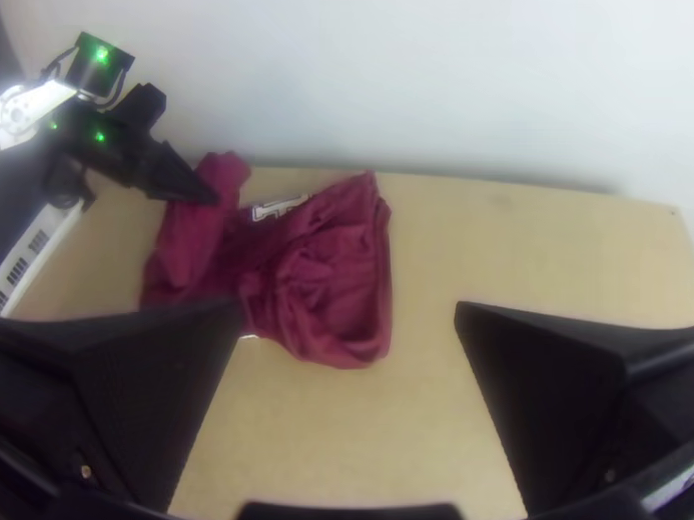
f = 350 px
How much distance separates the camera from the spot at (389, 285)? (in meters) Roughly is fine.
0.38
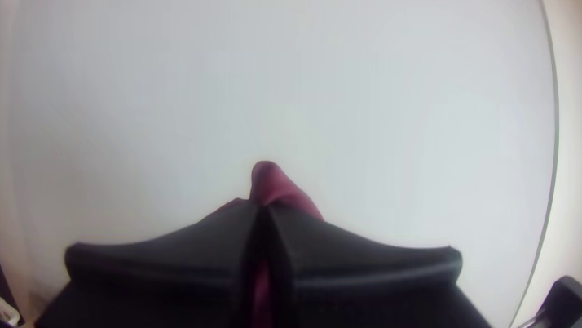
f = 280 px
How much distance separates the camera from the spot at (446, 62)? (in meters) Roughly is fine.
0.51
